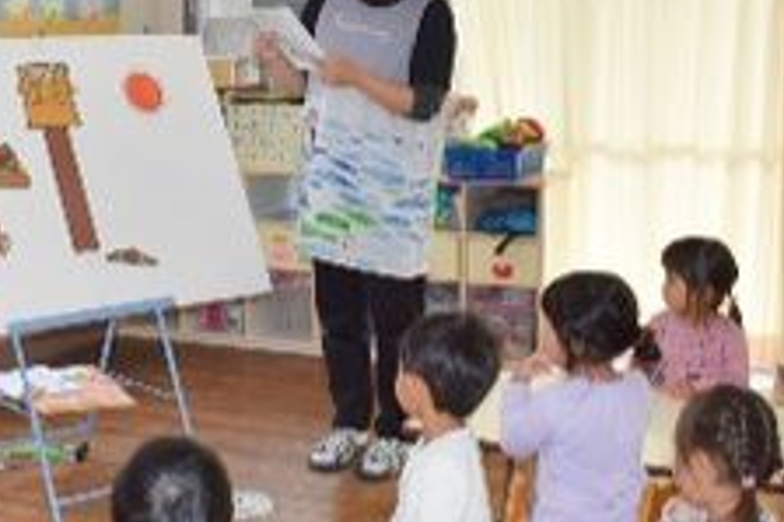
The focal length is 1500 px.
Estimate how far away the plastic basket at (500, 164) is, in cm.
552.7
